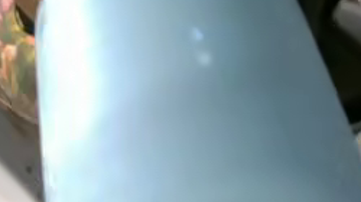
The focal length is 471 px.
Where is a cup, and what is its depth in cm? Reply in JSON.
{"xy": [192, 137], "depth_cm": 7.3}
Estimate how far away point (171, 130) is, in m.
0.074
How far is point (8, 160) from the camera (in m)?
0.413
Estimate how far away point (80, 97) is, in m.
0.087
